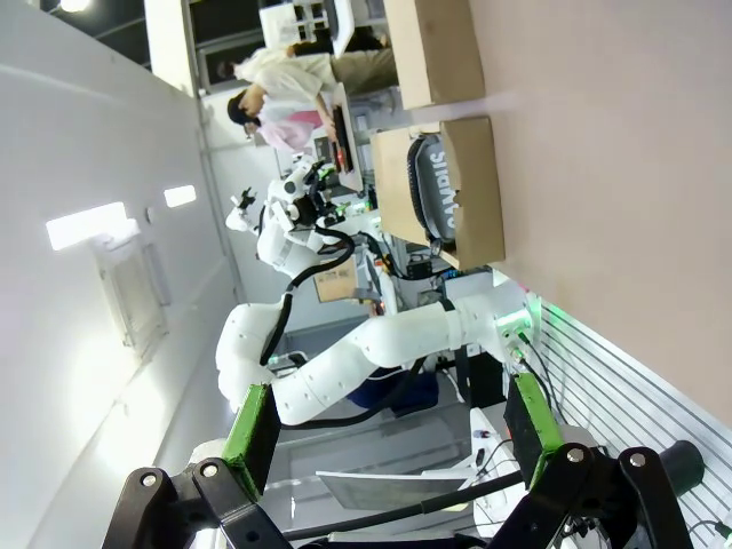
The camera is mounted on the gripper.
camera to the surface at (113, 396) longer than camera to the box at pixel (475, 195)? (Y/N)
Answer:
Y
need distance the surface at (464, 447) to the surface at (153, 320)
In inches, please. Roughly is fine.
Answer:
119
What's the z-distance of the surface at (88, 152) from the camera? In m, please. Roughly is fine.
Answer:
2.35
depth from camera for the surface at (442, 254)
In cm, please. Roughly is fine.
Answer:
76
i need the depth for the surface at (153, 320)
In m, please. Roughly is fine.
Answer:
2.98
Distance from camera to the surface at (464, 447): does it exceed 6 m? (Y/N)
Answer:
N
